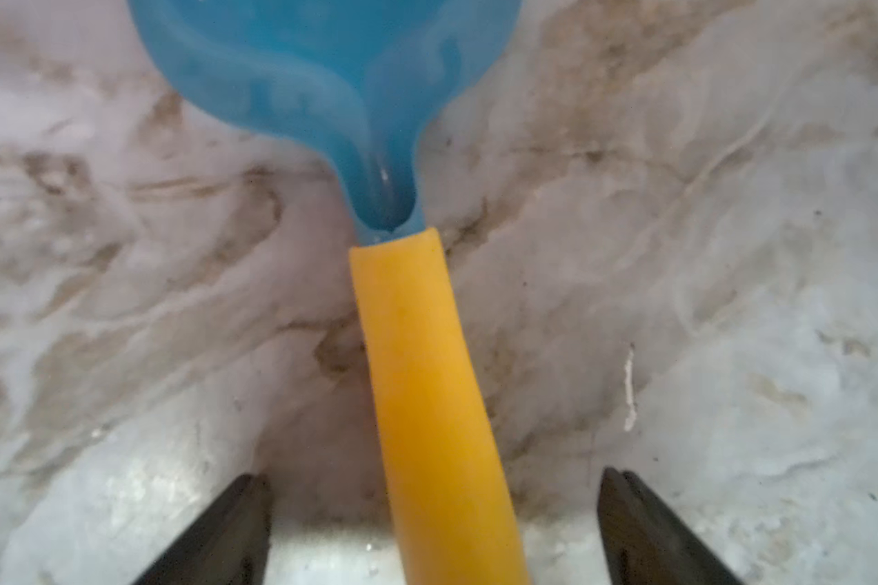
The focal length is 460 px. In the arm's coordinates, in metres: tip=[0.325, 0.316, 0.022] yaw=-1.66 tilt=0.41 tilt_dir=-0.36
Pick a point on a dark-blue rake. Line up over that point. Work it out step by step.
Dark-blue rake: at (332, 7)
Going straight down, the gripper lands at: (437, 475)
Gap right in the image ~ -0.021 m
Gap up in the image ~ 0.090 m
Image right, in the arm's axes = (cos(yaw), sin(yaw)) = (cos(-1.66), sin(-1.66)) = (-0.089, -0.996)
Image up, in the arm's axes = (-sin(yaw), cos(yaw)) = (0.996, -0.089)
Move = gap right * image right + gap up * image up = -0.021 * (-0.089, -0.996) + 0.090 * (0.996, -0.089) = (0.092, 0.013) m
Target = tip + move = (0.325, 0.316) + (0.092, 0.013) = (0.417, 0.329) m
Distance to move = sqrt(0.092**2 + 0.013**2) = 0.093 m
Lined up before moving (within 0.02 m)? 0.093 >= 0.02, so no
